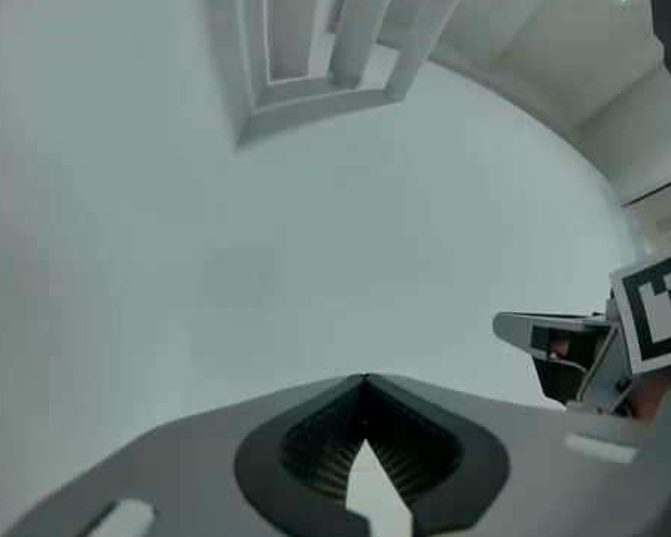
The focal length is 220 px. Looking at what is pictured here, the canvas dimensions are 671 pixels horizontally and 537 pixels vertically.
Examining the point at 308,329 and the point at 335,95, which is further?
the point at 335,95

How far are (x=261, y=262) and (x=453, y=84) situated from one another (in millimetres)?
1346

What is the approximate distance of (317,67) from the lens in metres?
0.74

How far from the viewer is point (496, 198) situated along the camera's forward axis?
694 mm

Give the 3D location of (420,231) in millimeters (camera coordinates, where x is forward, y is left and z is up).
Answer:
(604, -240, 108)

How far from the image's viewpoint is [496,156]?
2.536 feet

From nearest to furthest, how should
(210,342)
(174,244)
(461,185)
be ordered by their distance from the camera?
(174,244)
(210,342)
(461,185)

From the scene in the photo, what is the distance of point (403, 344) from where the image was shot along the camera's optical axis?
1.672ft

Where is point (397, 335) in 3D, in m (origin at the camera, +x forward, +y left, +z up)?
(0.514, -0.148, -0.163)

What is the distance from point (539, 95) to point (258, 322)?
10.316 feet

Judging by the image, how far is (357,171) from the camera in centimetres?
63.9

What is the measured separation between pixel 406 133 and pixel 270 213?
574 millimetres

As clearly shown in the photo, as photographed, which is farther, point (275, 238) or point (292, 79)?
point (292, 79)

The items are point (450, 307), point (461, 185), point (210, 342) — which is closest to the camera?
point (210, 342)

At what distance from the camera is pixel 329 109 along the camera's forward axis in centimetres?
70.7

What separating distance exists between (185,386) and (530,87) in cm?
334.1

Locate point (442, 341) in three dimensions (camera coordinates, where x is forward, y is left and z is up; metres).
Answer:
(0.519, -0.271, -0.190)

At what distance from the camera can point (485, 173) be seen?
0.73m

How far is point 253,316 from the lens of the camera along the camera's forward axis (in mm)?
498

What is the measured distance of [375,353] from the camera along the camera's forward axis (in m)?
0.50

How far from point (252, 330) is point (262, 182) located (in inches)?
15.29

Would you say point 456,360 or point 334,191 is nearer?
point 456,360

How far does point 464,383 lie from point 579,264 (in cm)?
88.0
